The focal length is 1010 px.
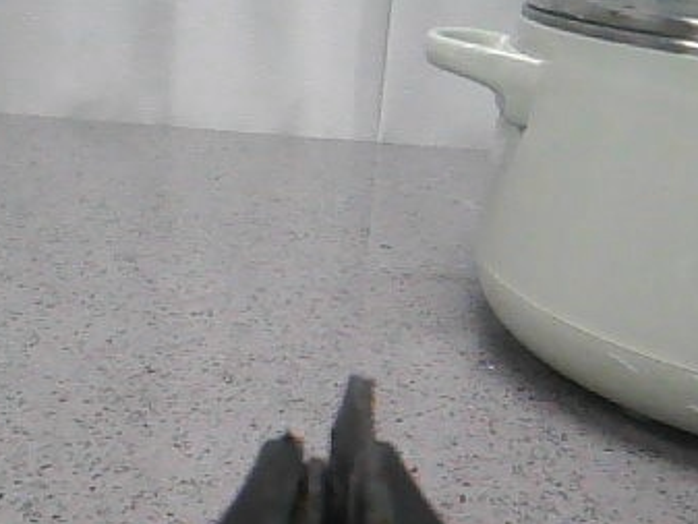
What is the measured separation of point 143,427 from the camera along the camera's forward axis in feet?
1.083

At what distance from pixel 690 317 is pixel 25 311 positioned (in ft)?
0.845

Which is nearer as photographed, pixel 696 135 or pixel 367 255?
pixel 696 135

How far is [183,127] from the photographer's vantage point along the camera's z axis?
2.555 ft

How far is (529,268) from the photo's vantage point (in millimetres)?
362

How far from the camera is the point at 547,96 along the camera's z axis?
1.152 feet

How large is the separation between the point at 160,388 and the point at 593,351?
150 mm

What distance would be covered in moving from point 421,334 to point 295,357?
0.061 metres

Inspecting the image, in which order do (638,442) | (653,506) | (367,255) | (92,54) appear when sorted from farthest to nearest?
(92,54), (367,255), (638,442), (653,506)

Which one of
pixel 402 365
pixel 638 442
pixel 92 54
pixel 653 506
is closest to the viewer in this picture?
pixel 653 506

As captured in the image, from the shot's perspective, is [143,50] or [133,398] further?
[143,50]

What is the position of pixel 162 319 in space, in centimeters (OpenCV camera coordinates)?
(-7.7, 2.4, 41.7)

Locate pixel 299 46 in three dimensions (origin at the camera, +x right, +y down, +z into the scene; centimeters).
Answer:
(-3.7, -16.0, 76.0)

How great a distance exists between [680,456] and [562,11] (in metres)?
0.156

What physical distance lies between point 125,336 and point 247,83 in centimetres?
40.5

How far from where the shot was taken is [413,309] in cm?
44.9

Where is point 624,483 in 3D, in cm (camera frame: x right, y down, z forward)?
(8.7, 7.0, 32.1)

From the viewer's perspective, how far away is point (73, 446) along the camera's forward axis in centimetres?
31.7

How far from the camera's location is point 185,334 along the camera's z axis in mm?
405

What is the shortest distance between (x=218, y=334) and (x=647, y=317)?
17.0 centimetres

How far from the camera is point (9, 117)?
0.758m

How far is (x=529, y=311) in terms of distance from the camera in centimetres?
36.2

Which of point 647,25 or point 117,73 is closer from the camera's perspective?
point 647,25
